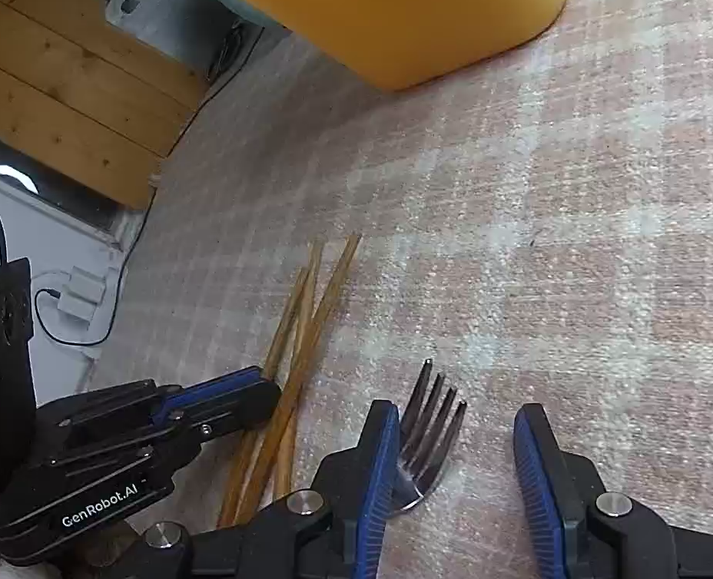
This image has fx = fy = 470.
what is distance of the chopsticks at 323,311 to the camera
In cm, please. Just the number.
20.3

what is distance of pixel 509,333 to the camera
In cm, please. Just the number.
13.5

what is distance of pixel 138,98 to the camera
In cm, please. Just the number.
64.1

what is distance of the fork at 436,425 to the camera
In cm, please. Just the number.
13.9

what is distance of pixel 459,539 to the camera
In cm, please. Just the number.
12.1

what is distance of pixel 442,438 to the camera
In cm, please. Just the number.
13.5

